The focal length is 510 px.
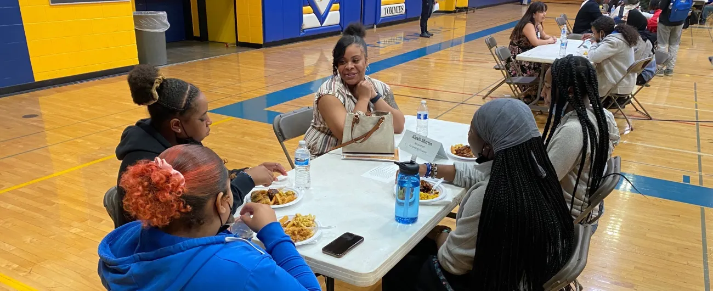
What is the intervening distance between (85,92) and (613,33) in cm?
670

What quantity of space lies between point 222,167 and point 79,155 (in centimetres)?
407

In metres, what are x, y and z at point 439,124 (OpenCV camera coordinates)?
(0.55, -0.14, 3.40)

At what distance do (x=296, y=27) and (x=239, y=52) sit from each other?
1782mm

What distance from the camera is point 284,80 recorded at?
8008 millimetres

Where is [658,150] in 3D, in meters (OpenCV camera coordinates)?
(3.04, 0.05, 5.14)

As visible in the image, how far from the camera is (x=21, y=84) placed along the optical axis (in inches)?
274

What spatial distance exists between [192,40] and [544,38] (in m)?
8.01

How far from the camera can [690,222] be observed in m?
3.65

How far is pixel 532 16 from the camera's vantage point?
693 centimetres

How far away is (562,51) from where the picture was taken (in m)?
6.33

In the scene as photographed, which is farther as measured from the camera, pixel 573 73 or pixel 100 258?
pixel 573 73

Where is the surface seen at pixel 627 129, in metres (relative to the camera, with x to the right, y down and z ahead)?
(3.05, -0.18, 5.77)

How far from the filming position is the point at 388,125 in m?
2.58

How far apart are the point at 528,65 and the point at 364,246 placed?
5699 mm

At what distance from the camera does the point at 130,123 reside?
569 cm

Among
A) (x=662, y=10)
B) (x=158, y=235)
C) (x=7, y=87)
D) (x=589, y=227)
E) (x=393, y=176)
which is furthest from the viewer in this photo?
(x=662, y=10)

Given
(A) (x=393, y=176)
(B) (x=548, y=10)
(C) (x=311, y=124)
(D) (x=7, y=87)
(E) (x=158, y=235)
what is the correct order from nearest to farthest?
(E) (x=158, y=235)
(A) (x=393, y=176)
(C) (x=311, y=124)
(D) (x=7, y=87)
(B) (x=548, y=10)

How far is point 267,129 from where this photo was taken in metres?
5.59

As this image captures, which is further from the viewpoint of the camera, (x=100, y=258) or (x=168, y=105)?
(x=168, y=105)

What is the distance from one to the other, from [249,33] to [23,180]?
729cm

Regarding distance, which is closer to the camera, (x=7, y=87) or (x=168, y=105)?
(x=168, y=105)

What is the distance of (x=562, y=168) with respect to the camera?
2105mm
